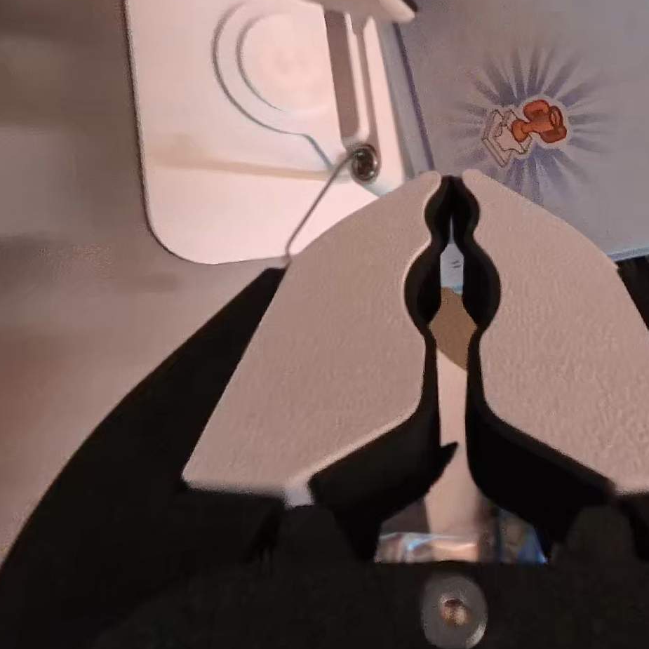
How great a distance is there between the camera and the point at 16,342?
30.5cm

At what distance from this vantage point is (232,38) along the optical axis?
1.038 feet

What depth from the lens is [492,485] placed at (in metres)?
0.077

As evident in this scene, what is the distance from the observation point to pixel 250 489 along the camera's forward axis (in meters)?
0.071

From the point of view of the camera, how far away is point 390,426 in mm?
73

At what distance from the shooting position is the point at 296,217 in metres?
0.337

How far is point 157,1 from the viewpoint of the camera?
308 millimetres

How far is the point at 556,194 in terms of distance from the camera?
14.0cm

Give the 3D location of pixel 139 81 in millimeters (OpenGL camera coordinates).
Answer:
(-95, 132, -309)

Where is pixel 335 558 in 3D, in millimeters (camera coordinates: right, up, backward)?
(2, -22, -63)

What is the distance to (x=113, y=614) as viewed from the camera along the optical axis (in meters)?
0.065
